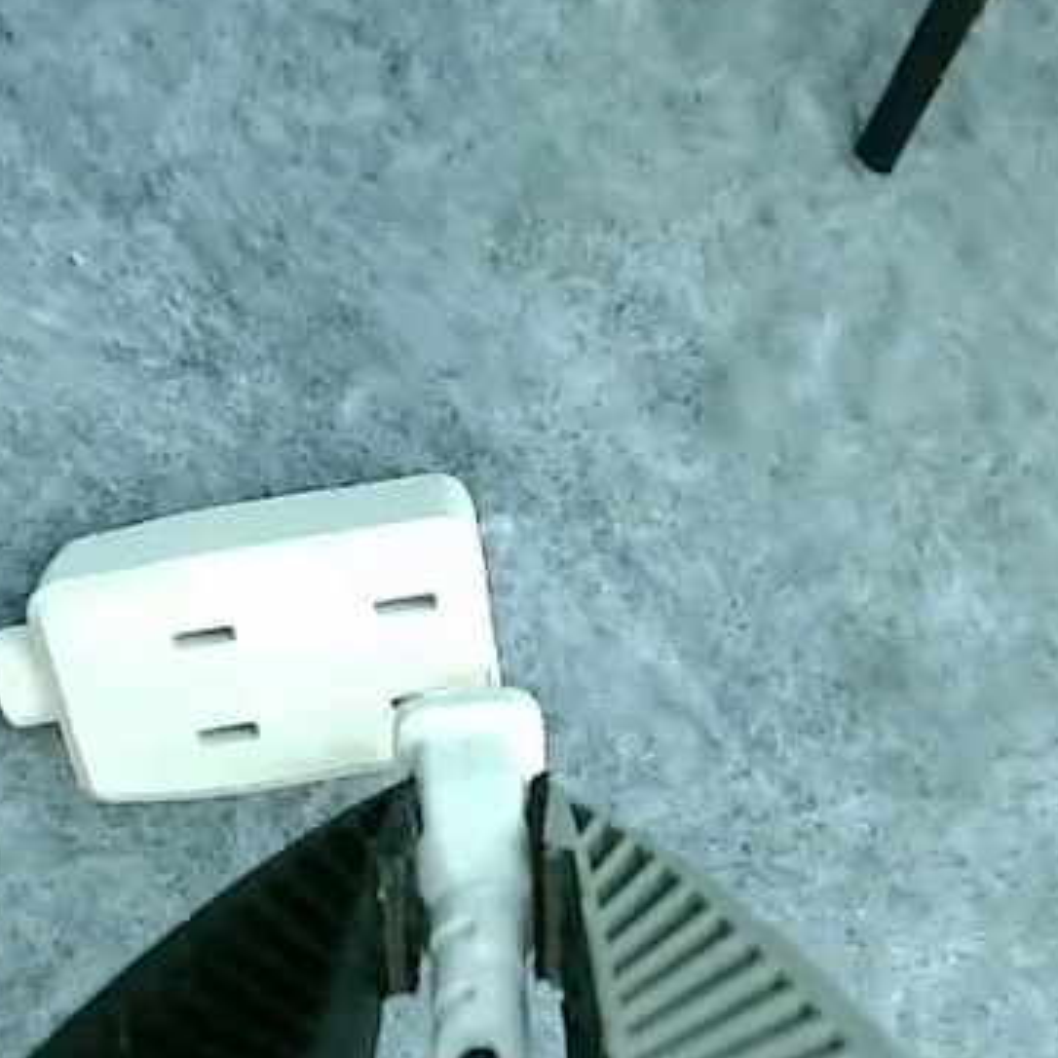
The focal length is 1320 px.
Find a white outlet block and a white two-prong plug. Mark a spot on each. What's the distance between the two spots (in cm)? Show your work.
White outlet block: pixel (258, 644), depth ≈ 14.2 cm
White two-prong plug: pixel (466, 773), depth ≈ 13.5 cm
Difference in the image plane ≈ 2.6 cm
Depth difference = 14.2 − 13.5 = 0.7 cm
Distance = √(difference in the image plane² + depth difference²) = √(2.6² + 0.7²) = 2.7 cm
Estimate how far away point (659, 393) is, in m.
0.159
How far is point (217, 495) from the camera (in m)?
0.155
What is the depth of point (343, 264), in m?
0.147
